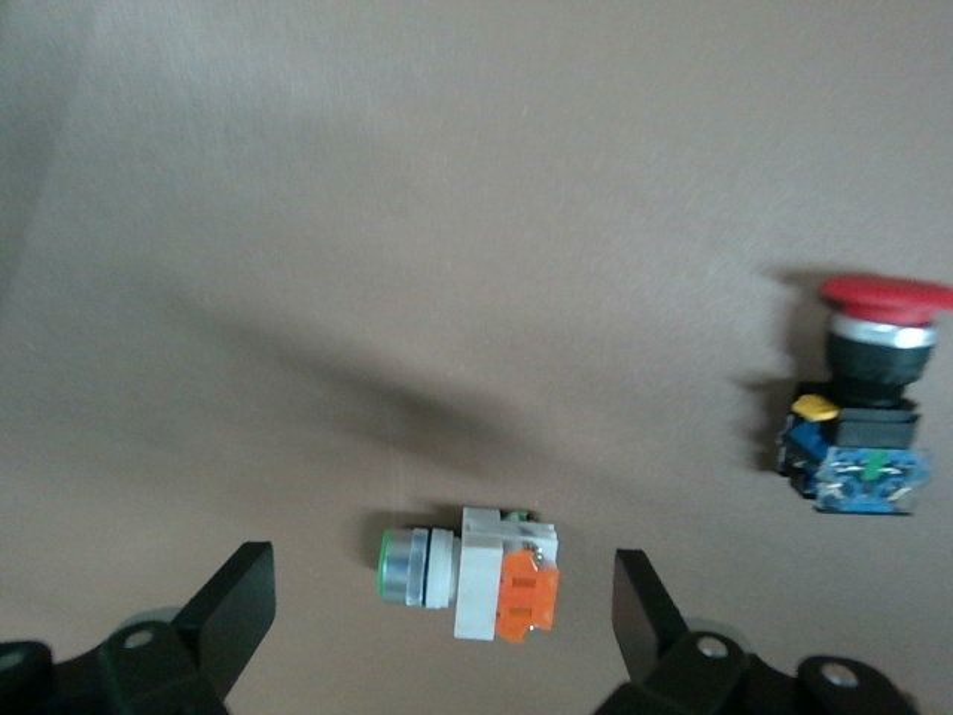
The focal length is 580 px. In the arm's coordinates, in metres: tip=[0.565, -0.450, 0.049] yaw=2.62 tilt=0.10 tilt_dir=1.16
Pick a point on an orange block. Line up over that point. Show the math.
Orange block: at (527, 595)
Going straight down, the gripper lands at: (452, 499)
Offset right in the picture ≈ 0.026 m
Offset up in the picture ≈ -0.023 m
Picture right, in the arm's axes = (cos(yaw), sin(yaw)) = (cos(2.62), sin(2.62)) = (-0.867, 0.498)
Picture up, in the arm's axes = (-sin(yaw), cos(yaw)) = (-0.498, -0.867)
Move = offset right × picture right + offset up × picture up = 0.026 × (-0.867, 0.498) + (-0.023) × (-0.498, -0.867) = (-0.011, 0.033) m
Target = tip + move = (0.565, -0.450) + (-0.011, 0.033) = (0.554, -0.417) m
Length of the move = √((-0.011)² + 0.033²) = 0.035 m
Lined up before moving (within 0.02 m)? 0.035 ≥ 0.02, so no
